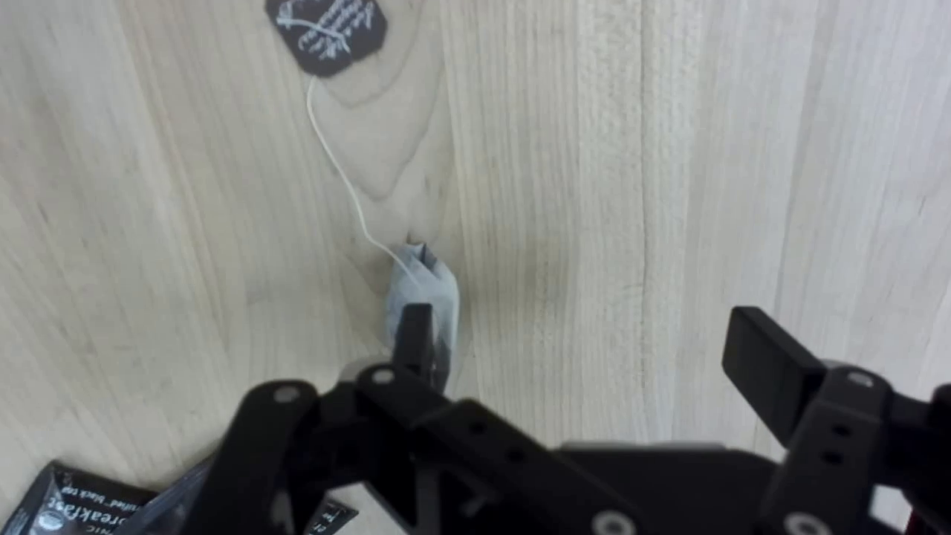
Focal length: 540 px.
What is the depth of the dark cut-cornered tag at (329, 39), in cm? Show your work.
Real span ≈ 2.8 cm
Opposite edges: (283, 39), (385, 39)
Span in pixels = 385 - 283 = 102 px
Depth = focal length * real span / span in pixels = 540 * 2.8 / 102 = 14.8 cm
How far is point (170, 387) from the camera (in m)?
0.19
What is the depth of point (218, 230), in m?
0.17
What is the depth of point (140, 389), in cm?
18.4
